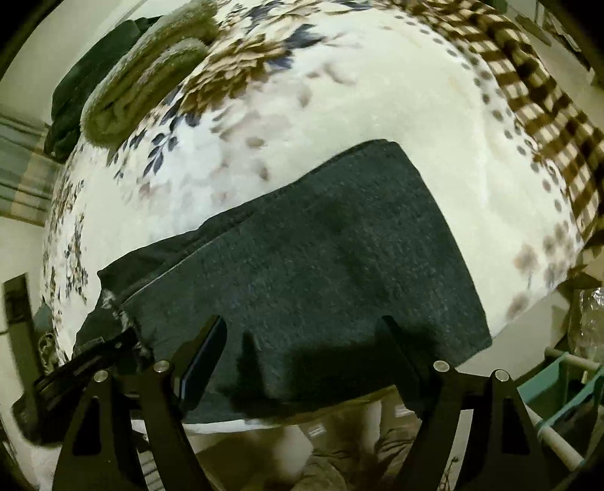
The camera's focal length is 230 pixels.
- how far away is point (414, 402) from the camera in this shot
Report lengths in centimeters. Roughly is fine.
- 6 centimeters
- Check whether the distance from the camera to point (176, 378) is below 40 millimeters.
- No
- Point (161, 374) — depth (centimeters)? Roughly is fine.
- 6 centimeters
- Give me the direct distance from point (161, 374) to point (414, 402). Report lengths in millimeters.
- 89 millimeters
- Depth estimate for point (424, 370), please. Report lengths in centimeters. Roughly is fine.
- 7 centimeters
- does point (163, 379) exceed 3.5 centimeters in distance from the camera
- Yes
